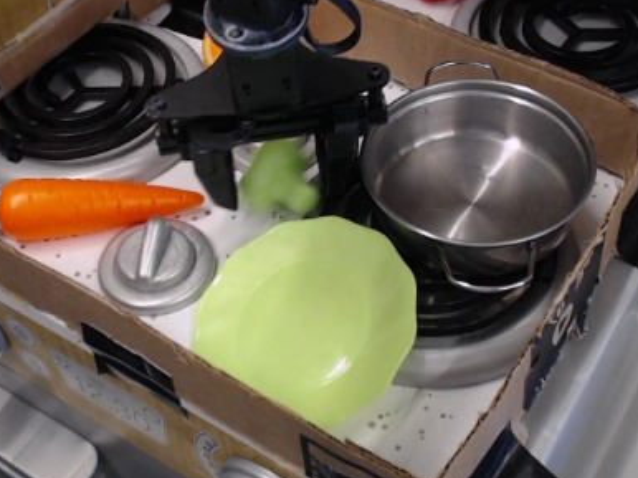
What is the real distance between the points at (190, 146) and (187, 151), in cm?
0.3
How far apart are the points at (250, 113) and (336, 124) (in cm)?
3.9
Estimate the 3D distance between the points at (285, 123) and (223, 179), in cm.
3.7
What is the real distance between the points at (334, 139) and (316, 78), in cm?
2.7
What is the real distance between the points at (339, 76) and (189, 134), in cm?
6.8
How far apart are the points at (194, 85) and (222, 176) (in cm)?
4.2
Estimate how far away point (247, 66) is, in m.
0.389
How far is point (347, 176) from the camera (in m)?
0.448
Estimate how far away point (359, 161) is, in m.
0.440
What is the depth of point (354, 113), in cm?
42.5
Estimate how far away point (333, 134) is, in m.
0.428
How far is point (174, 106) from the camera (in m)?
0.415
